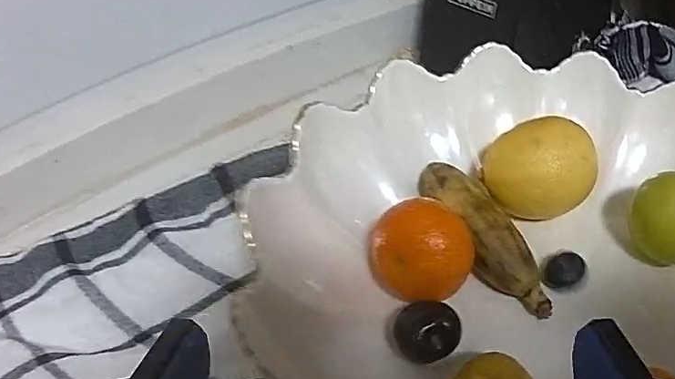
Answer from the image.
**After mirroring the image left-to-right, would the brown banana sit to the left or right of the green apple?**
right

**If a line-scan sensor read this frame column by column starting from the right edge, which would it capture first, the green apple or the brown banana?**
the green apple

**A graduated filter darkens the photo progressively toward its top edge. Which of the lemon or the brown banana gets darkened more?**
the lemon

**Suppose the photo fades out column by column, beginning on the right. Is the lemon gone before the middle of the picture?**
yes

**Would the lemon have to move leftward in the picture to reach its centre?**
yes

